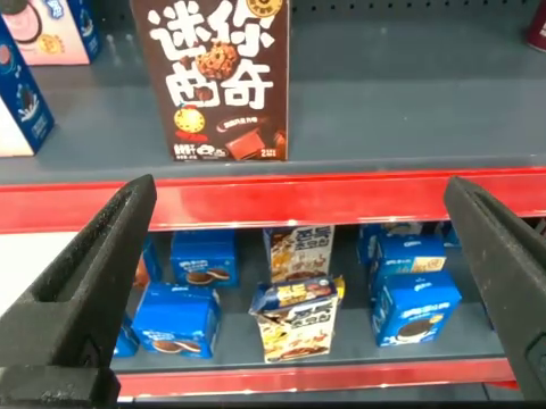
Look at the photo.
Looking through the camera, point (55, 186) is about 10.7 inches away.
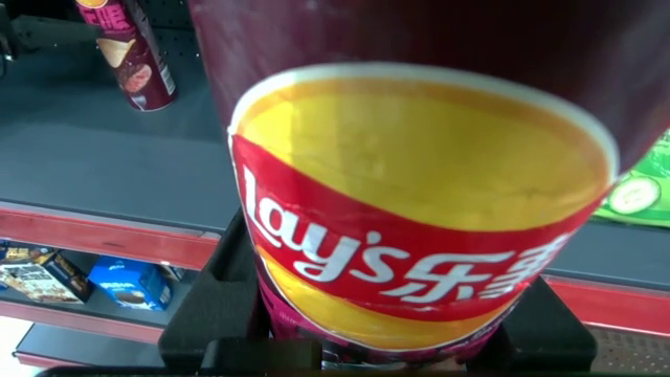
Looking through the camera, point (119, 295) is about 25.8 inches away.
